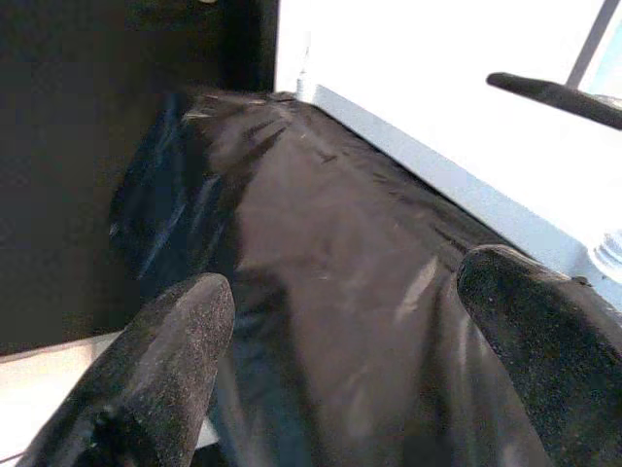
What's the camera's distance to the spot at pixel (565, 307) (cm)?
7.0 cm.
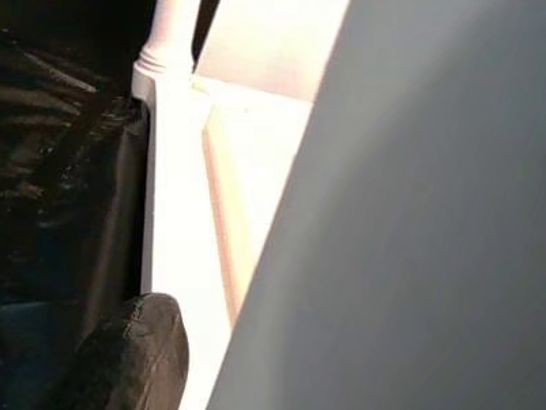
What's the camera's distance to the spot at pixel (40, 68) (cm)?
49.4 cm.
